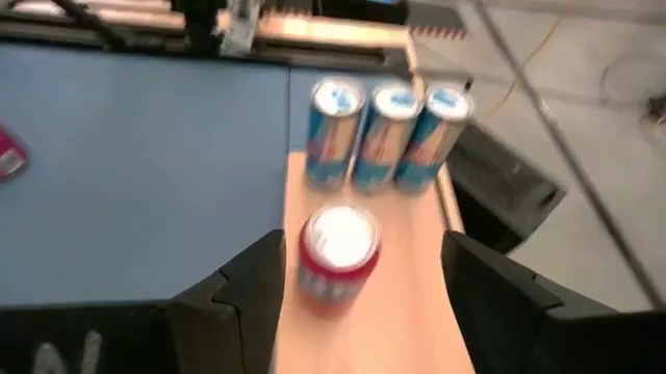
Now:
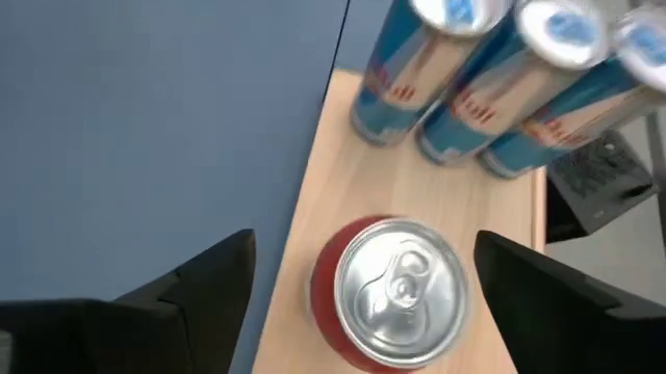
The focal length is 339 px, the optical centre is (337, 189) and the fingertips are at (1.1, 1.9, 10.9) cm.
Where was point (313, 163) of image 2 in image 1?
[288, 211]
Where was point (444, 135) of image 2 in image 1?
[365, 173]
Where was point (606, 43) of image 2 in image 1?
[421, 103]
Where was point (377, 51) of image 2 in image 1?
[308, 135]
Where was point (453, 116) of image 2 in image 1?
[364, 160]
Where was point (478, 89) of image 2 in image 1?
[370, 141]
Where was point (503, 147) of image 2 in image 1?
[405, 174]
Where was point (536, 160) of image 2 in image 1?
[425, 176]
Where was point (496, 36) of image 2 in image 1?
[368, 112]
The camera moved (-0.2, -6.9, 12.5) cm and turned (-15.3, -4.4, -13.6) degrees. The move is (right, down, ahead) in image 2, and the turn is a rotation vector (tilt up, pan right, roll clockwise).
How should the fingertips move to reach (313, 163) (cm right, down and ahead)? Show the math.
In image 1: (288, 211)
Lens distortion: small
With the camera's turn undone = (288, 211) rotated by (15.3, 4.4, 13.6) degrees = (320, 111)
Parallax in y = 111 − 163 = -52 px
Pixels from centre = 111 − 189 = -78 px
Depth = (focal length × move down − pixels from centre × move ahead) ÷ parallax = (339 × (-6.9) − (-78) × 12.5) ÷ (-52) = (-2339.1 − (-975)) ÷ (-52) = -1364.1 ÷ (-52) = 26.2 cm
Right of the camera = (x − centre x) × depth ÷ focal length = (313 − 337) × 26.2 ÷ 339 = -1.9 cm
Down from the camera = (y − centre y) × depth ÷ focal length = (163 − 189) × 26.2 ÷ 339 = -2.0 cm
From the fingertips = (right, down, depth) − fingertips = (-1.9, -2.0, 26.2) − (1.1, 1.9, 10.9) = (-3.0, -3.9, 15.3) cm
Between the fingers? no
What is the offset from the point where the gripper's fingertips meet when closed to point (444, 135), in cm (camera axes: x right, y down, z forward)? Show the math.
In image 1: (365, 173)
Lens distortion: small
With the camera's turn undone = (365, 173) rotated by (15.3, 4.4, 13.6) degrees = (408, 90)
Parallax in y = 90 − 135 = -45 px
Pixels from centre = 90 − 189 = -99 px
Depth = (focal length × move down − pixels from centre × move ahead) ÷ parallax = (339 × (-6.9) − (-99) × 12.5) ÷ (-45) = (-2339.1 − (-1237.5)) ÷ (-45) = -1101.6 ÷ (-45) = 24.5 cm
Right of the camera = (x − centre x) × depth ÷ focal length = (444 − 337) × 24.5 ÷ 339 = 7.7 cm
Down from the camera = (y − centre y) × depth ÷ focal length = (135 − 189) × 24.5 ÷ 339 = -3.9 cm
From the fingertips = (right, down, depth) − fingertips = (7.7, -3.9, 24.5) − (1.1, 1.9, 10.9) = (6.6, -5.8, 13.6) cm
Between the fingers? no
